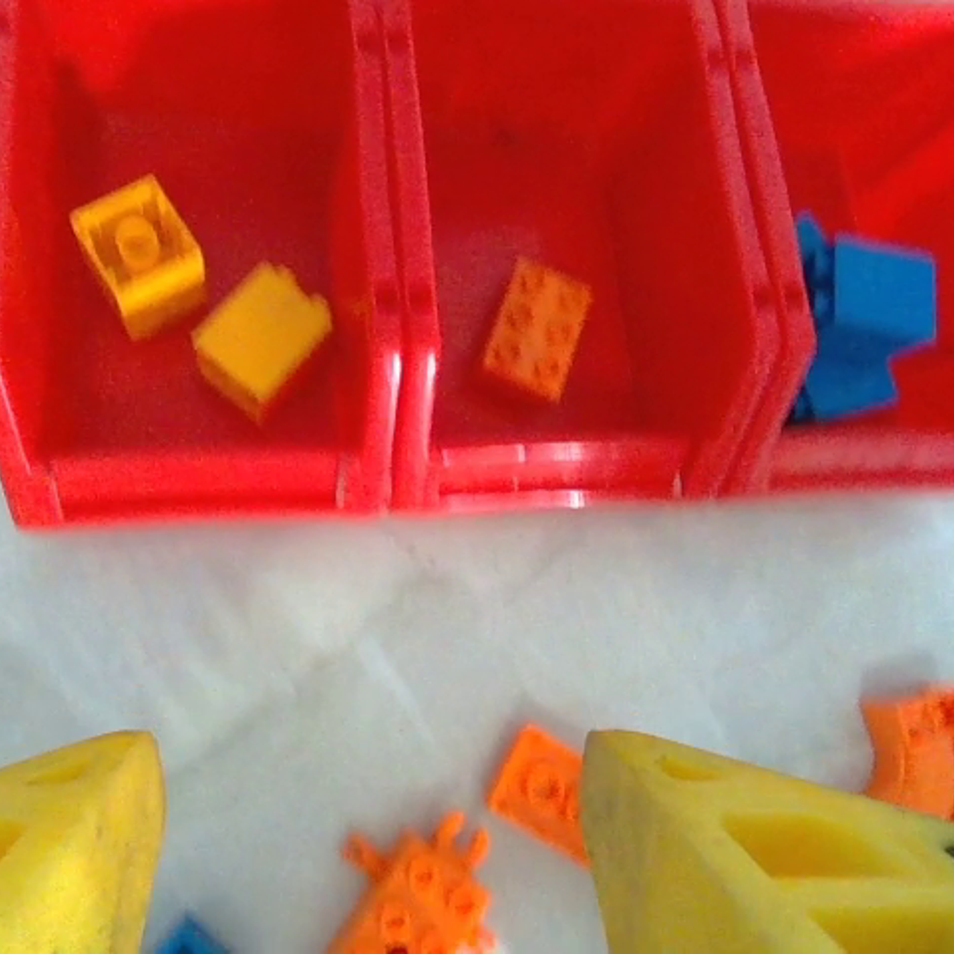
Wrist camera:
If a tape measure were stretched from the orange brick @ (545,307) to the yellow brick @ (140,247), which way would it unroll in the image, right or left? left
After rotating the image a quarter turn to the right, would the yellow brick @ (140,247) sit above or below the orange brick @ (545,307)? above
